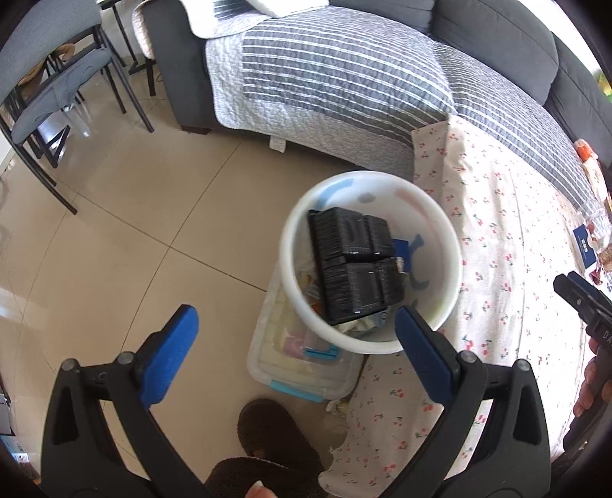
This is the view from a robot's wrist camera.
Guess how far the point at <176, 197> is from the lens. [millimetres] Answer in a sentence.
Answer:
Seen from the camera, the point at <176, 197> lies at a depth of 606 millimeters.
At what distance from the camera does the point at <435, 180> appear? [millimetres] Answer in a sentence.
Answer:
The distance from the camera to the point at <435, 180> comes out to 331 millimeters.
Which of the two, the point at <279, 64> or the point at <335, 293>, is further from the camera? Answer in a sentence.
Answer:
Comparing how far the point at <279, 64> and the point at <335, 293> are from the camera, the farther is the point at <279, 64>.
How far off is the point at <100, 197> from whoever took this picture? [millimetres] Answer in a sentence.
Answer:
The estimated depth of the point at <100, 197> from the camera is 607 millimeters.
